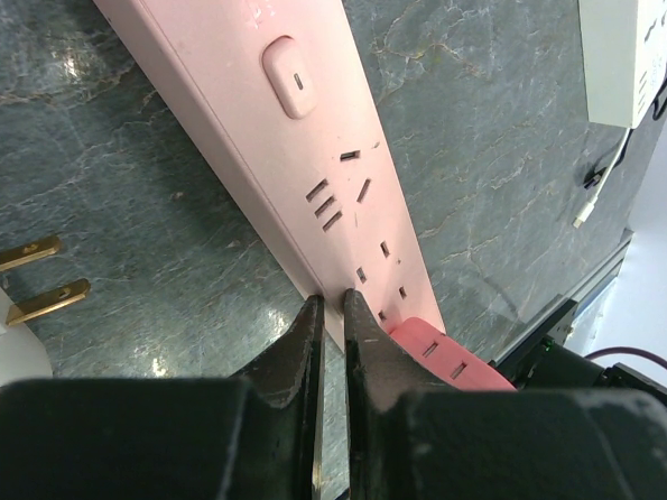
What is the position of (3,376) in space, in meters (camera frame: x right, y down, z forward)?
(-0.070, 0.027, 0.094)

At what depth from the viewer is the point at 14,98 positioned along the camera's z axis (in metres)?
0.09

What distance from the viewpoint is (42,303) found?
0.311ft

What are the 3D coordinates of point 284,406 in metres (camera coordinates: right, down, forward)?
(-0.007, 0.022, 0.062)

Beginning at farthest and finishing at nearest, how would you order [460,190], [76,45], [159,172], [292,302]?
[460,190]
[292,302]
[159,172]
[76,45]

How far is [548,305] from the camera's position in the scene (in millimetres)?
446

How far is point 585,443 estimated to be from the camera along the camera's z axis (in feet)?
0.10

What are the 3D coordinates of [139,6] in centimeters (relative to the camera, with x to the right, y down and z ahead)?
(-3.3, -4.2, 7.5)

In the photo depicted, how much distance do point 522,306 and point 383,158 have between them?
0.30 meters

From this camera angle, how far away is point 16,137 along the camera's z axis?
0.09m

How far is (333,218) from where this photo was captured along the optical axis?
129 millimetres

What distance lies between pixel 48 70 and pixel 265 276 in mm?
88

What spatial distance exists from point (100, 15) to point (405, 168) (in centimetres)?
12.6

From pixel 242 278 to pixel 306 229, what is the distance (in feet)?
0.13

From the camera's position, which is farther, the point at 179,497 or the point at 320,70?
the point at 320,70

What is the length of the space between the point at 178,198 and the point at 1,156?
0.04 metres

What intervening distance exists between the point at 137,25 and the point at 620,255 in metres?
0.69

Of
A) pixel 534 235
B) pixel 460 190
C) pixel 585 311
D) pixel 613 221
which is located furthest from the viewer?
pixel 585 311

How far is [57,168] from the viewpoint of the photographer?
9.9 centimetres

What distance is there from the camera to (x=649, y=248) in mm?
598

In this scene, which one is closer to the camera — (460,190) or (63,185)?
(63,185)

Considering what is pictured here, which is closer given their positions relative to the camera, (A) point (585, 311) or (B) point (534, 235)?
(B) point (534, 235)

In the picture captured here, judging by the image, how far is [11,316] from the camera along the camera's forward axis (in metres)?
0.09
